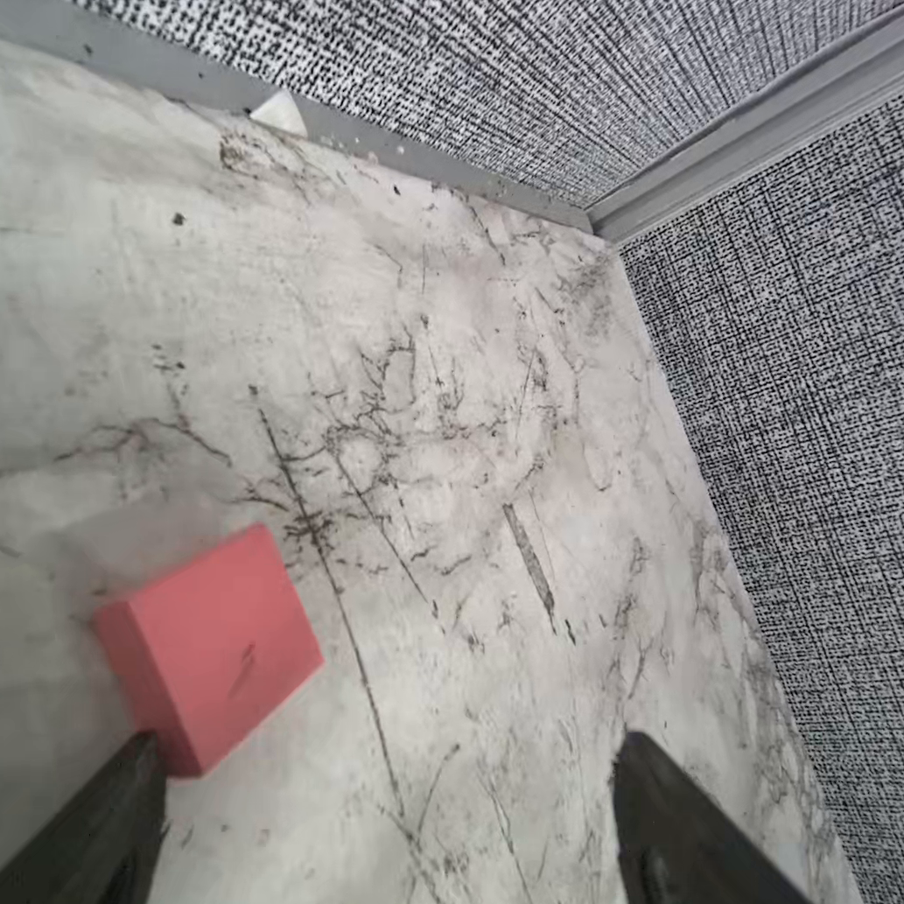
Fingertips: closer than 3 inches to the pink block near (x=212, y=648)? Reply YES or NO. Answer: YES
